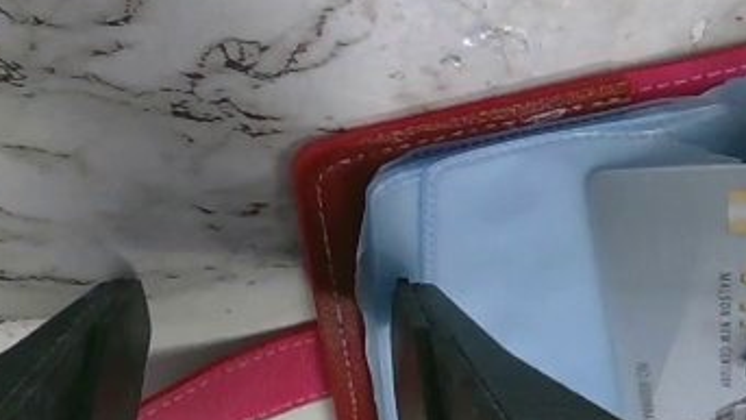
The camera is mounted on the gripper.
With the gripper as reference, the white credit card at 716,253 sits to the right.
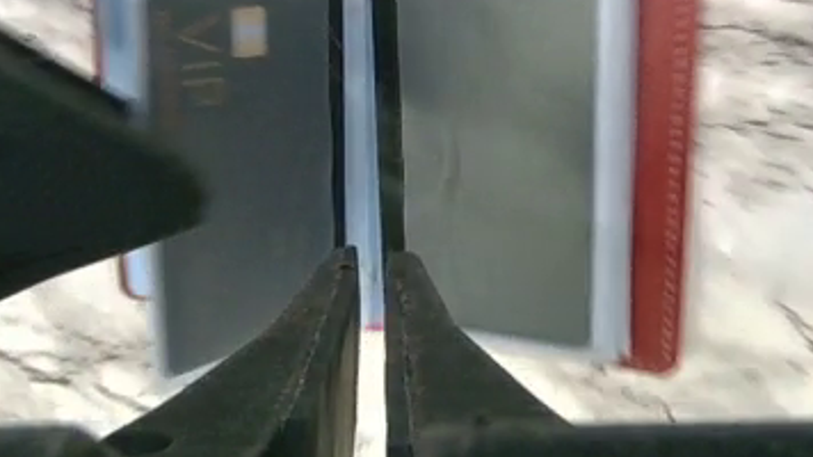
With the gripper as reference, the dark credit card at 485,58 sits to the right.
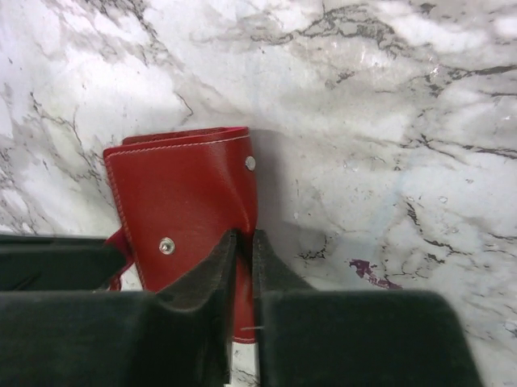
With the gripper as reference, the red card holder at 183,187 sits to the left.
